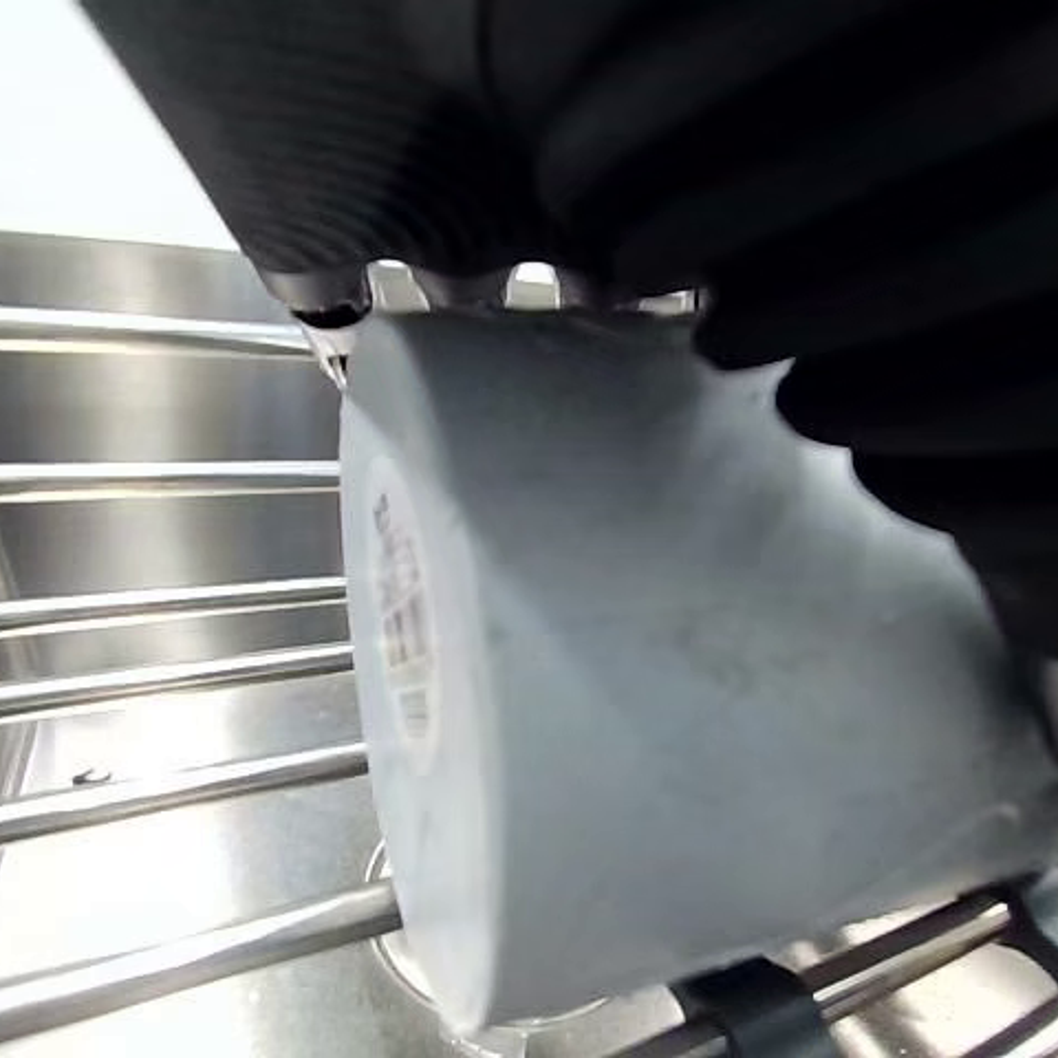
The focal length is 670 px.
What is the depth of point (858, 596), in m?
0.07
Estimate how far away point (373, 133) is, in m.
0.07
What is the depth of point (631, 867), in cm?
6.5
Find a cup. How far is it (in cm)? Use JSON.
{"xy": [662, 706], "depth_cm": 6.7}
